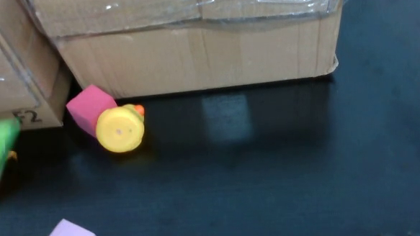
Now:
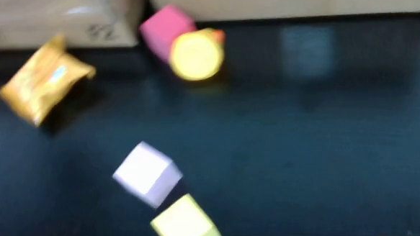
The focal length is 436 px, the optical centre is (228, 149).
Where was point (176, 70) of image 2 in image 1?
[102, 145]
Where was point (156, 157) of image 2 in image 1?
[78, 233]
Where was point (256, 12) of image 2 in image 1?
[175, 87]
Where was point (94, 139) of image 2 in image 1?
[18, 221]
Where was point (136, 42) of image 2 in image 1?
[61, 122]
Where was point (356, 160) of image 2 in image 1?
[276, 213]
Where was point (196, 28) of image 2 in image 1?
[121, 105]
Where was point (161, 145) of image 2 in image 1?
[87, 220]
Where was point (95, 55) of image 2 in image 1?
[21, 139]
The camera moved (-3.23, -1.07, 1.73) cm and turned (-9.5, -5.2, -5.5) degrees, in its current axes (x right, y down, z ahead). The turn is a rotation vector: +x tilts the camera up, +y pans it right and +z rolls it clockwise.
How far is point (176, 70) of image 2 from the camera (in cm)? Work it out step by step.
Same point in image 1: (102, 145)
Lens distortion: small
Corrected for the turn = (102, 145) rotated by (9.5, 5.2, 5.5) degrees = (147, 63)
Disparity in x = 147 - 176 = -29 px
Pixels from centre = 147 - 228 = -81 px
Depth = (focal length × move right - pixels from centre × move ahead) / disparity = (436 × (-3.23) - (-81) × 1.73) / (-29) = (-1408.28 - (-140.13)) / (-29) = -1268.15 / (-29) = 43.7 cm
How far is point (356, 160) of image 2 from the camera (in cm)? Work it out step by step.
Same point in image 1: (276, 213)
Lens distortion: small
Corrected for the turn = (276, 213) rotated by (9.5, 5.2, 5.5) degrees = (313, 147)
Disparity in x = 313 - 356 = -43 px
Pixels from centre = 313 - 228 = 85 px
Depth = (focal length × move right - pixels from centre × move ahead) / disparity = (436 × (-3.23) - 85 × 1.73) / (-43) = (-1408.28 - 147.05) / (-43) = -1555.33 / (-43) = 36.2 cm
